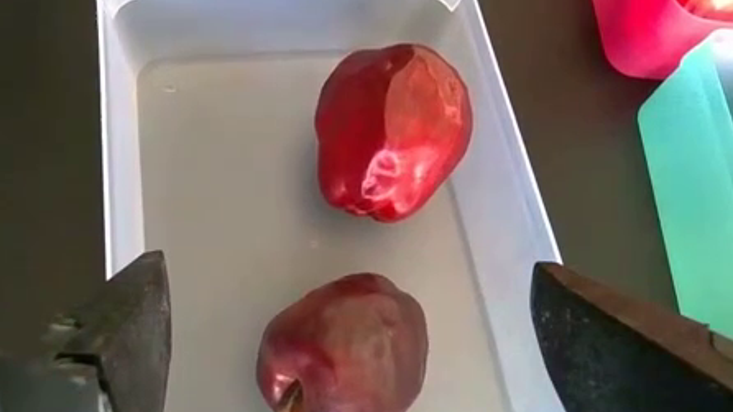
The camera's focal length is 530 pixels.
The point at [355, 128] lies at roughly 25 cm from the camera.
The vector from the point at [202, 247] to the point at [78, 357] has a length of 22 cm.
The image puts the point at [498, 141] at a depth of 27 cm.
Weighing the point at [202, 247] against the point at [78, 357] for camera distance, the nearer is the point at [78, 357].
From the lens, the point at [691, 53] is about 33 cm away.
Of the point at [403, 404] and the point at [76, 215], the one in front from the camera's view is the point at [403, 404].
Measured point to point, the point at [355, 128] and the point at [403, 404] are 12 cm apart.
